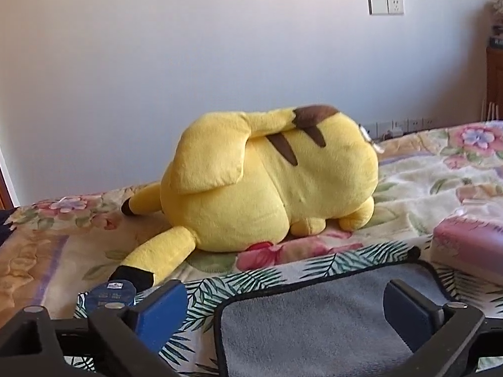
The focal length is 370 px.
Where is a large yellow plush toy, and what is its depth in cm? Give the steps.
Position in the image: (247, 179)
Edges: (215, 112), (252, 244)
Span in the image = sqrt((252 - 215)^2 + (244 - 112)^2) = 137 px
Real span ≈ 22.5 cm
Distance from the camera = focal length * real span / span in the image = 370 * 22.5 / 137 = 60.8 cm
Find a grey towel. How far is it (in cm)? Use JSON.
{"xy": [324, 334], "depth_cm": 39.9}
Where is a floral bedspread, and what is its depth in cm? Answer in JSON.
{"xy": [66, 246], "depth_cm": 62.2}
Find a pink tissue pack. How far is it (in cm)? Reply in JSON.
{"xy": [490, 251], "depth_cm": 43.6}
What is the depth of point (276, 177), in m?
0.610
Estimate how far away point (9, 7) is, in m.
1.130
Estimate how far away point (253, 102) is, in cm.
156.9
